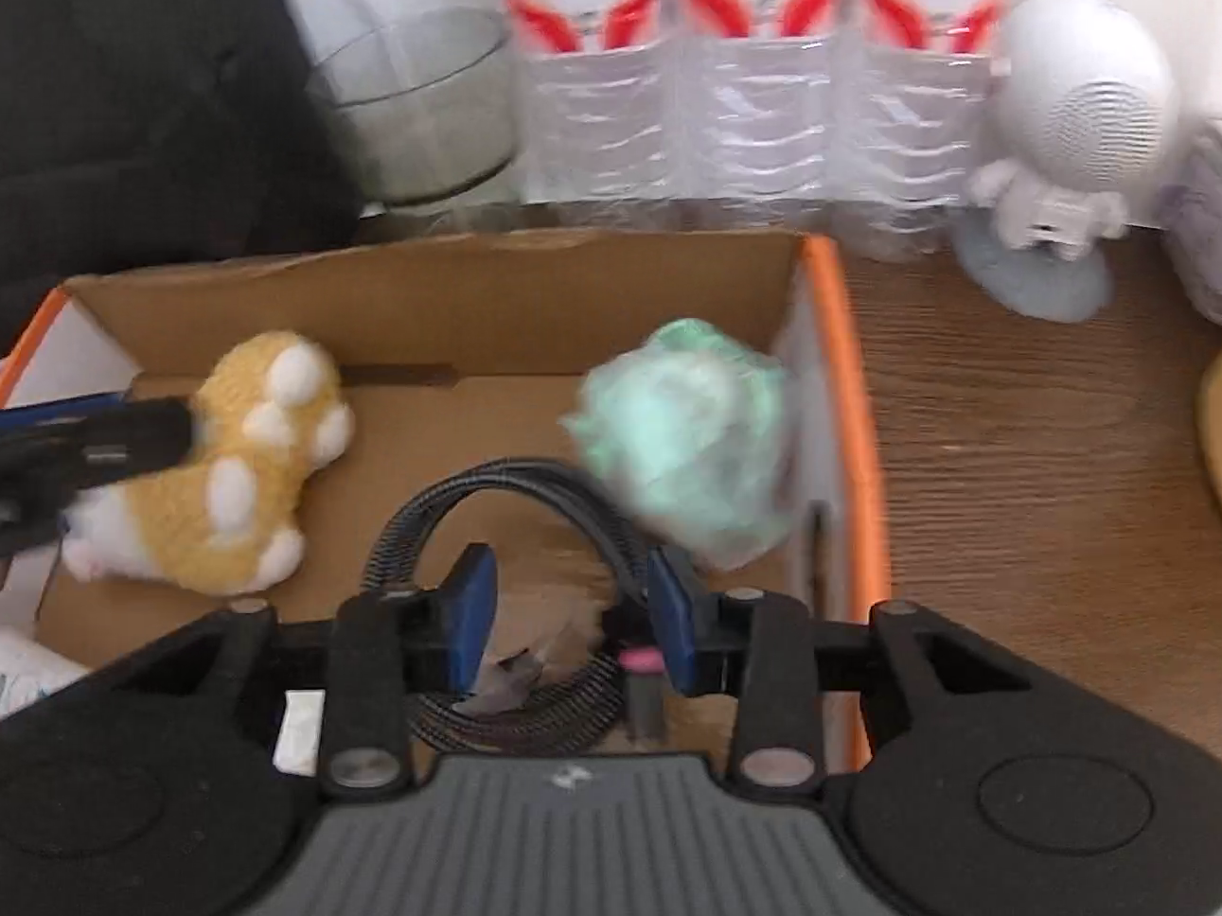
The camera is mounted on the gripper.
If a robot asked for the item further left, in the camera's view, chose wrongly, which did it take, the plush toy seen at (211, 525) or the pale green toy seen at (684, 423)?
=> the pale green toy
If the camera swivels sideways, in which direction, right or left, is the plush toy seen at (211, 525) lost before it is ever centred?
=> right
